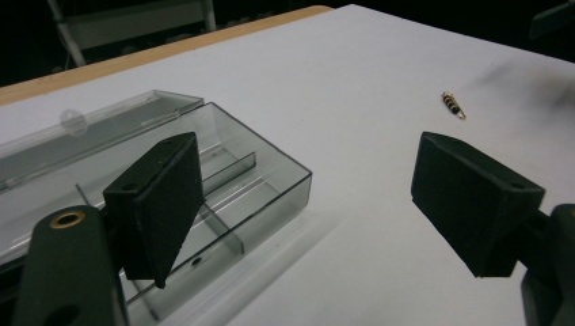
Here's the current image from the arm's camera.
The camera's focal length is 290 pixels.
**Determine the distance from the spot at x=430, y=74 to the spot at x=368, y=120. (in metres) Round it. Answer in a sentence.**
From the spot at x=430, y=74 to the spot at x=368, y=120 it is 0.17 m.

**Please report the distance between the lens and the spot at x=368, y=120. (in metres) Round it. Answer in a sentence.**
The spot at x=368, y=120 lies at roughly 0.33 m from the camera.

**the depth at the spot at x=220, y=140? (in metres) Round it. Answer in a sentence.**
The spot at x=220, y=140 has a depth from the camera of 0.28 m.

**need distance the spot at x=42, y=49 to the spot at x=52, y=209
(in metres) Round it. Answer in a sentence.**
A straight line from the spot at x=42, y=49 to the spot at x=52, y=209 would be 1.83 m long.

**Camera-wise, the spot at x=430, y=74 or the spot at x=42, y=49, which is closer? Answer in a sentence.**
The nearer to the camera, of the spot at x=430, y=74 and the spot at x=42, y=49, is the spot at x=430, y=74.

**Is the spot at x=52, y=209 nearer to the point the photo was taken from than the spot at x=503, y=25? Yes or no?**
yes

